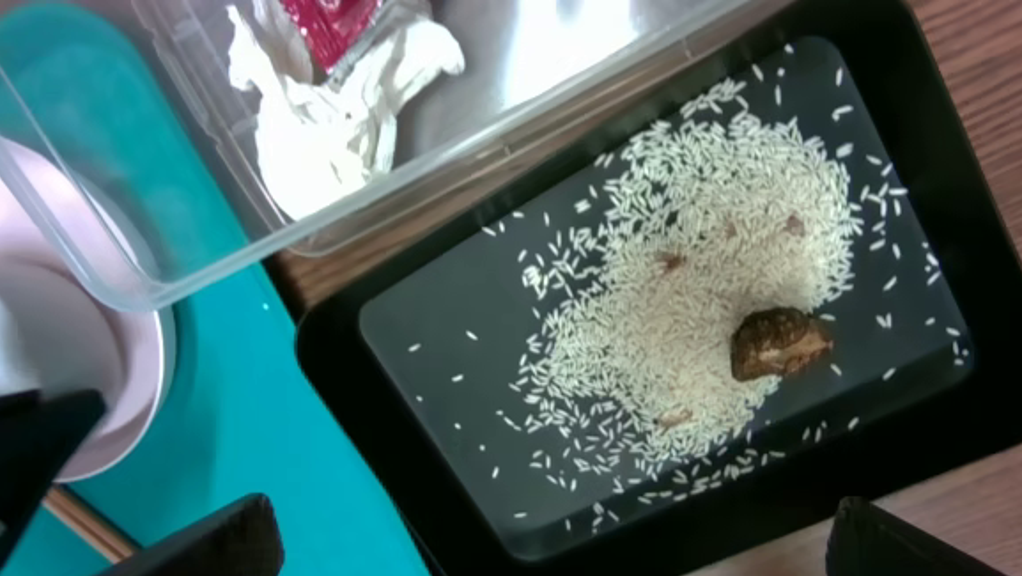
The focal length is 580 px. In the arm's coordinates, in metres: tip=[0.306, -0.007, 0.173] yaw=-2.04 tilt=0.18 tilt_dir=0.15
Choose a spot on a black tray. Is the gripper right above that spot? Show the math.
Black tray: at (534, 573)
Spot straight below the gripper: (595, 286)
Gap right in the image ≈ -0.030 m
Gap up in the image ≈ -0.158 m
Image right, in the arm's axes = (cos(yaw), sin(yaw)) = (cos(-2.04), sin(-2.04)) = (-0.452, -0.892)
Image up, in the arm's axes = (-sin(yaw), cos(yaw)) = (0.892, -0.452)
Move = gap right × image right + gap up × image up = -0.030 × (-0.452, -0.892) + (-0.158) × (0.892, -0.452) = (-0.127, 0.098) m
Target = tip + move = (0.306, -0.007) + (-0.127, 0.098) = (0.179, 0.091) m
Distance to move = √((-0.127)² + 0.098²) = 0.160 m
Lined up (within 0.02 m)? 0.160 ≥ 0.02, so no
